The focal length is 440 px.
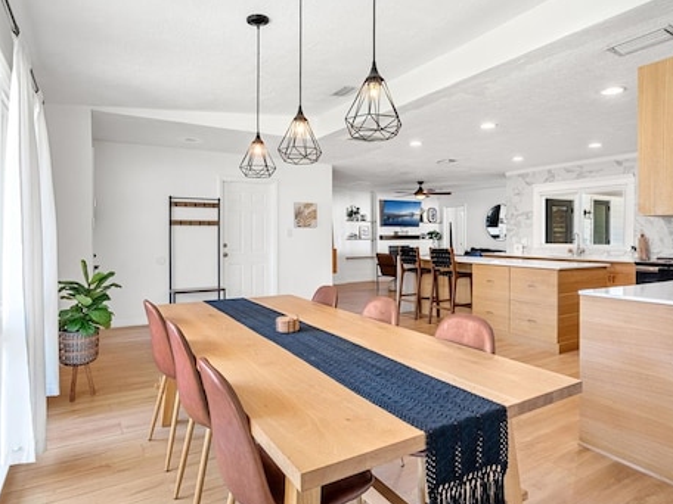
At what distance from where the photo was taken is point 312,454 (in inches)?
40.4

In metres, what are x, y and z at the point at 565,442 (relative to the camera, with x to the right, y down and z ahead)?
(1.37, 1.14, 2.64)

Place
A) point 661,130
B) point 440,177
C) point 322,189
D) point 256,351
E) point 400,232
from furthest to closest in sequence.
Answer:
point 400,232 > point 440,177 > point 322,189 > point 661,130 > point 256,351

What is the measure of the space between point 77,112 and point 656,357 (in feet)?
16.6

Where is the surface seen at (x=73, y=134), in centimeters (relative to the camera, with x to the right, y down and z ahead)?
(-257, -115, 441)

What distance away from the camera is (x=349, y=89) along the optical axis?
4043 mm

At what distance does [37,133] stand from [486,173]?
23.1 feet

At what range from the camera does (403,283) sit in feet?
24.4

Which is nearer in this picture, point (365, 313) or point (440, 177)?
point (365, 313)

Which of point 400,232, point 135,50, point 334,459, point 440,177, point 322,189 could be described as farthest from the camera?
point 400,232

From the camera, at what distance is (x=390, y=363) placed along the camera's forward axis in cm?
170

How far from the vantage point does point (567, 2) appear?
2.37 meters

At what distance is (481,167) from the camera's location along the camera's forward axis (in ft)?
24.4

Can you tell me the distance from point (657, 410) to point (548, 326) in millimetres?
2356

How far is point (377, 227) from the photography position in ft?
36.3

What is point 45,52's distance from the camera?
10.5 ft

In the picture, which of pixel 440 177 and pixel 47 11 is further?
pixel 440 177

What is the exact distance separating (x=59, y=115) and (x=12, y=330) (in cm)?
287

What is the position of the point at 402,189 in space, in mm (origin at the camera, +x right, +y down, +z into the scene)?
(1615, -1538, 10712)

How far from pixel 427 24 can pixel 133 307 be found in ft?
16.0

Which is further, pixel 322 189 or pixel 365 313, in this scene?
pixel 322 189

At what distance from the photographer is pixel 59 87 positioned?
3857 mm

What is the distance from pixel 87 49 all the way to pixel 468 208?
8968 mm
